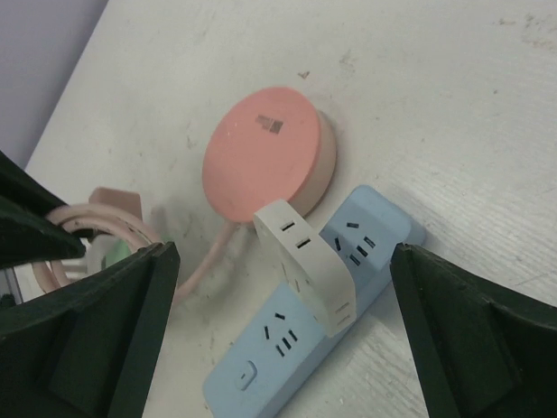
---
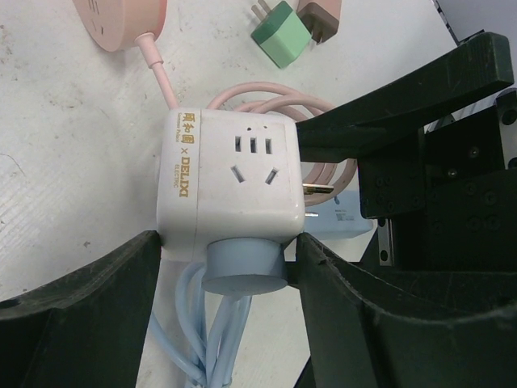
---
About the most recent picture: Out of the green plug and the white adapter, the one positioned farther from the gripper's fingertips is the green plug.
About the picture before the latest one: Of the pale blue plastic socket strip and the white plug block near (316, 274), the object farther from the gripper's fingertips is the pale blue plastic socket strip.
